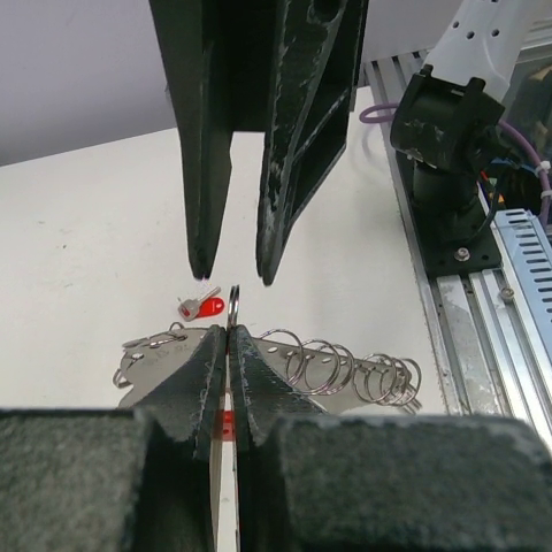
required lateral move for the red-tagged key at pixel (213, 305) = left
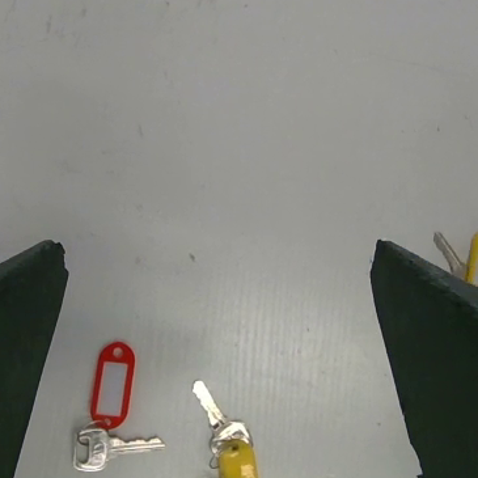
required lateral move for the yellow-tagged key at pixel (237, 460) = right
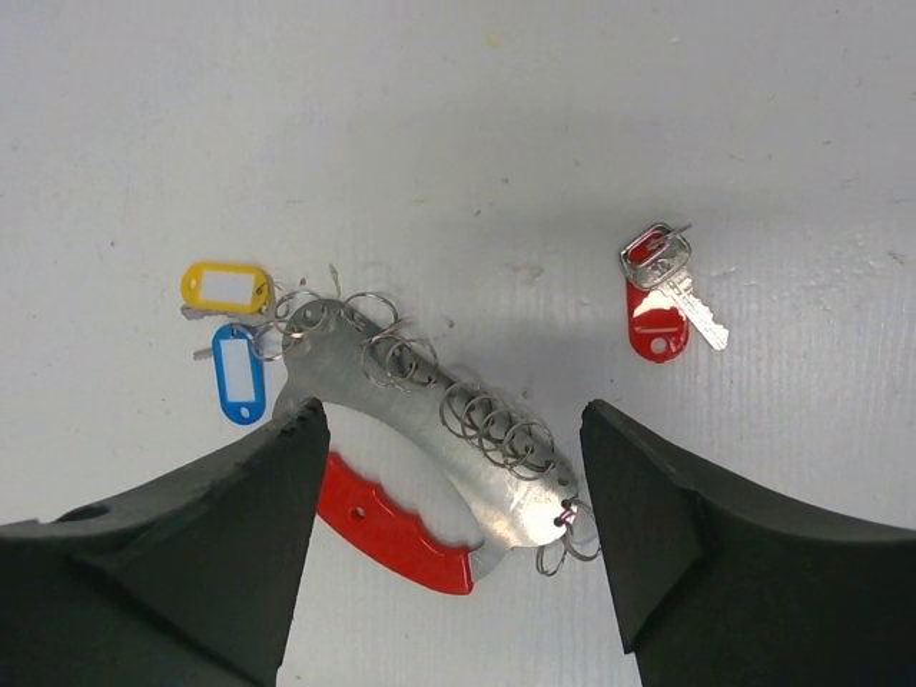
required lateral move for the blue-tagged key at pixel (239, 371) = left
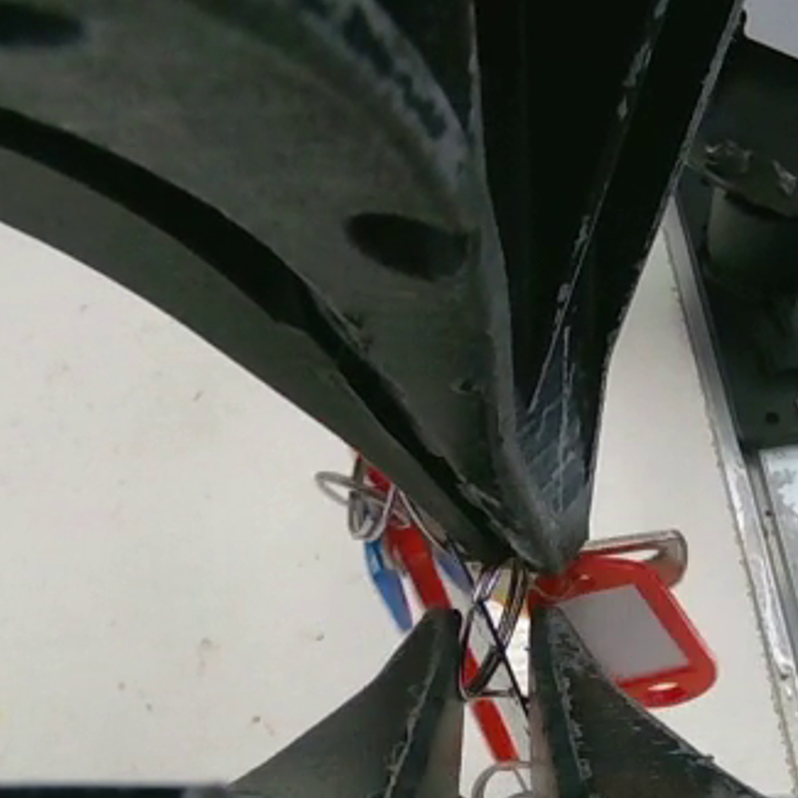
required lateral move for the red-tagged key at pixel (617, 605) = right
